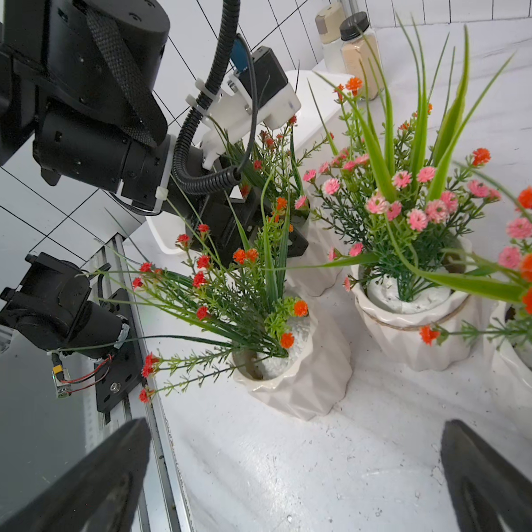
If this photo were flipped vertically, which side would the potted gypsophila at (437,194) be on, left or right? Right
If the gripper closed right now aiming at the potted gypsophila, on which side of the gripper, from the camera's view, would the potted gypsophila be left behind, right or left? Right
